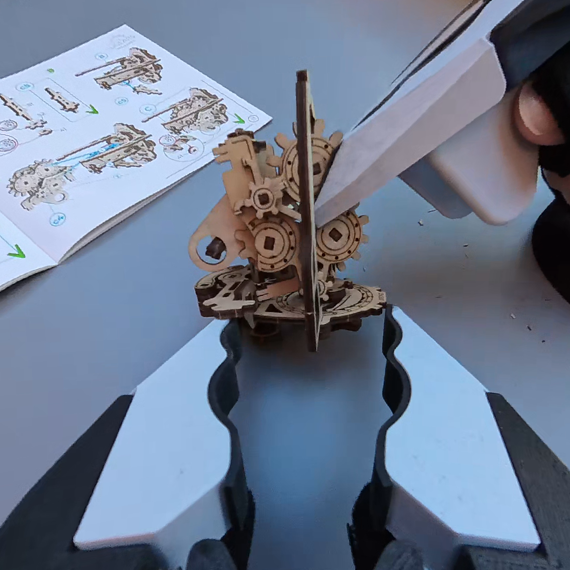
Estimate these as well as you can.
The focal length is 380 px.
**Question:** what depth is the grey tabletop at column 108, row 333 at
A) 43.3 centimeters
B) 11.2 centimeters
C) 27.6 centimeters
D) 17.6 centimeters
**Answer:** D

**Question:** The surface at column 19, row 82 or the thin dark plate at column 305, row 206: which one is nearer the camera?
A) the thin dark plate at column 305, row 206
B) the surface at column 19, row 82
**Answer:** A

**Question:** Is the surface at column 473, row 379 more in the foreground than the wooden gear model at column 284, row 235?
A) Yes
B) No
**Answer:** A

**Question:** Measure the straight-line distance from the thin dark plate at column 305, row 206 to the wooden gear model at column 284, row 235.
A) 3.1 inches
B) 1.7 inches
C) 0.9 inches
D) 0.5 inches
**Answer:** D

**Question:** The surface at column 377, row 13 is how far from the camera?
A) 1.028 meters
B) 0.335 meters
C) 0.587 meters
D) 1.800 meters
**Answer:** B

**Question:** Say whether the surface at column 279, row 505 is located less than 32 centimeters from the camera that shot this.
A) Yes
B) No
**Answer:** A

